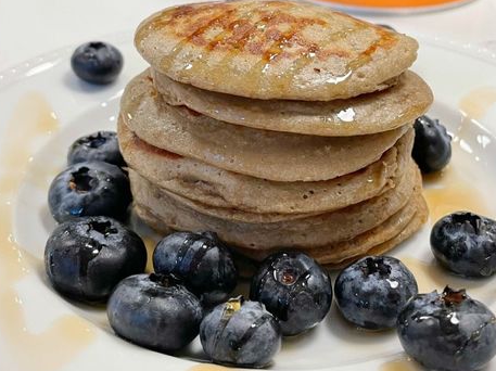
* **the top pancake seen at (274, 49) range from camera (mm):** 222
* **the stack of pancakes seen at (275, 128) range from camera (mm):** 216
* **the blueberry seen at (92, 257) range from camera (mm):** 216
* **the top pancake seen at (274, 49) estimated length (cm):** 5.2
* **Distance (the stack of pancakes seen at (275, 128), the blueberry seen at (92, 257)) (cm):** 4.0
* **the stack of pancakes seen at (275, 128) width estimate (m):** 0.056
